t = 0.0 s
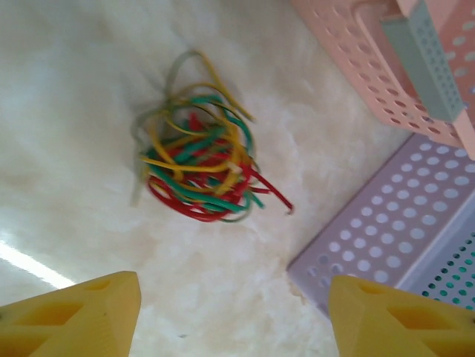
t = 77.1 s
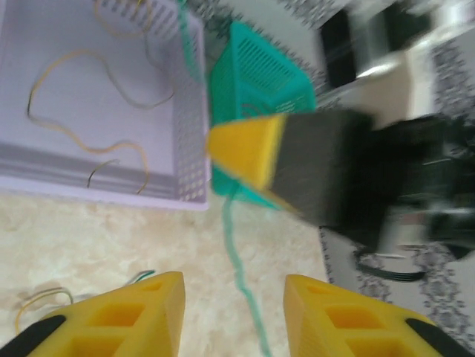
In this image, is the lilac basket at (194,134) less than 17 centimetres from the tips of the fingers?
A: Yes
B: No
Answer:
B: No
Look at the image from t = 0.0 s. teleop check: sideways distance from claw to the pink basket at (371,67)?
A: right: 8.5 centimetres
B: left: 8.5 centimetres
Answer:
A: right: 8.5 centimetres
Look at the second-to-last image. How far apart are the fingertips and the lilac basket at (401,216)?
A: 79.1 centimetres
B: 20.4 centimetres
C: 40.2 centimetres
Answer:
B: 20.4 centimetres
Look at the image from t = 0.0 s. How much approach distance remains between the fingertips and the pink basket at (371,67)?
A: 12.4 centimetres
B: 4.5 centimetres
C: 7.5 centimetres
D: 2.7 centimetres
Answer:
A: 12.4 centimetres
